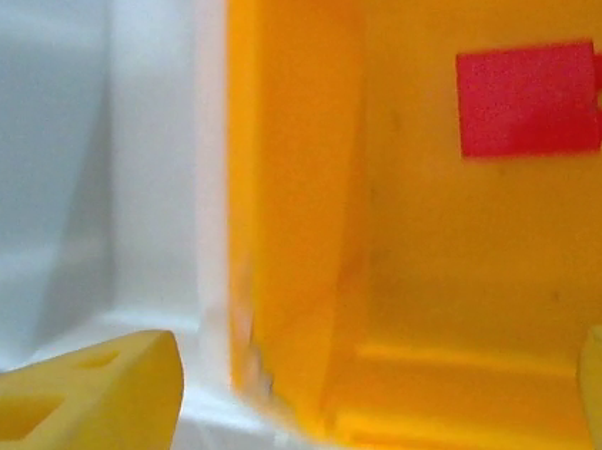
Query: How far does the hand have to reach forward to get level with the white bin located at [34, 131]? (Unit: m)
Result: 0.125 m
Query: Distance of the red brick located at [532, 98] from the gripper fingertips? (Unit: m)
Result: 0.093 m
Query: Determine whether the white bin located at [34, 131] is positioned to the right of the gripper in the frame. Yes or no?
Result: no
